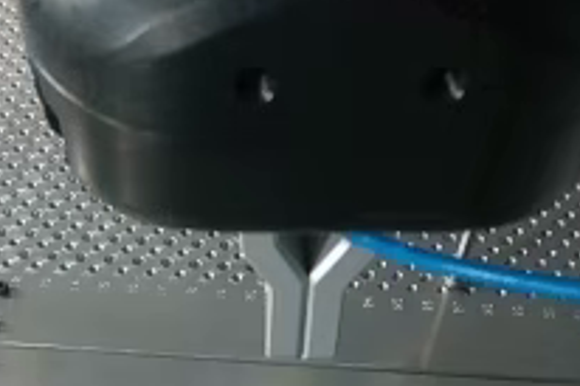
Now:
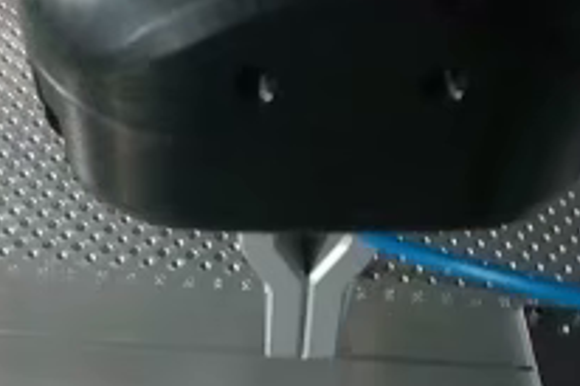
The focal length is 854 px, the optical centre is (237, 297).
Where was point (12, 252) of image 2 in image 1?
[103, 268]
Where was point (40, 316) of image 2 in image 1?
[133, 334]
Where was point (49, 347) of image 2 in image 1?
[142, 365]
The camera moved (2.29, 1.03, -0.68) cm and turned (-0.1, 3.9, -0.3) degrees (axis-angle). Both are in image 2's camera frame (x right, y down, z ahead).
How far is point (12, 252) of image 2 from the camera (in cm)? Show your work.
Same point in image 1: (103, 268)
Lens distortion: small
With the camera's turn undone = (103, 268) rotated by (0.1, -3.9, 0.3) degrees = (43, 265)
Shift in x = 43 - 12 = 31 px
Pixels from centre = 43 - 237 = -194 px
Depth = (focal length · move right - pixels from centre · move ahead) / shift = (854 · 2.29 - (-194) · (-0.68)) / 31 = (1955.66 - 131.92) / 31 = 1823.74 / 31 = 58.8 cm
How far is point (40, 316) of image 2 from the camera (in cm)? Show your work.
Same point in image 1: (133, 334)
Lens distortion: small
With the camera's turn undone = (133, 334) rotated by (0.1, -3.9, 0.3) degrees = (73, 332)
Shift in x = 73 - 40 = 33 px
Pixels from centre = 73 - 237 = -164 px
Depth = (focal length · move right - pixels from centre · move ahead) / shift = (854 · 2.29 - (-164) · (-0.68)) / 33 = (1955.66 - 111.52) / 33 = 1844.14 / 33 = 55.9 cm
